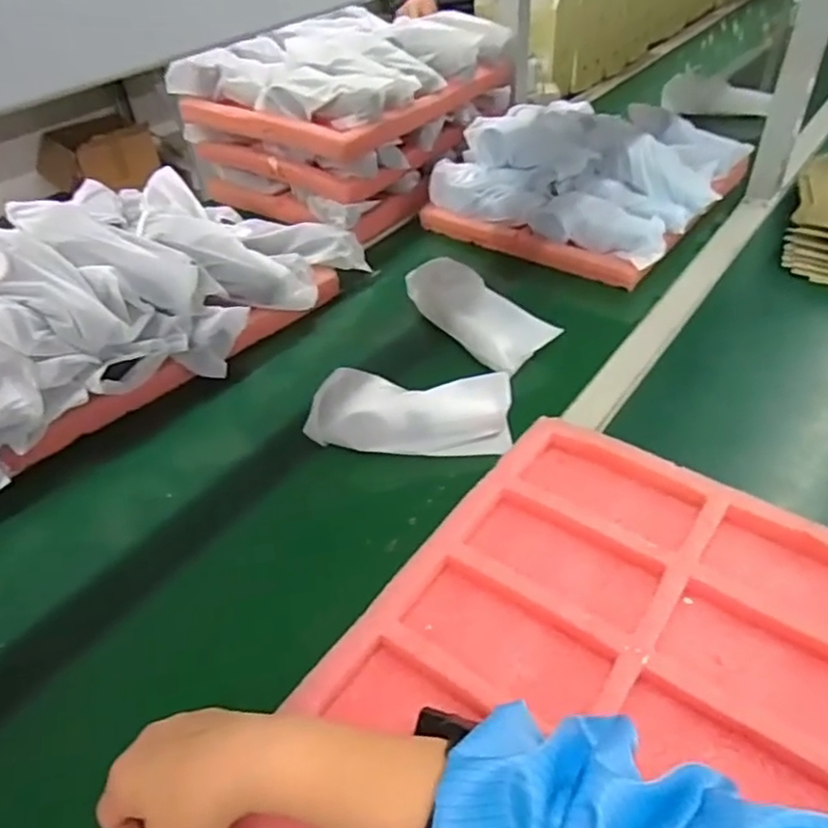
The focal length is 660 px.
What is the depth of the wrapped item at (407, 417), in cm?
63.0
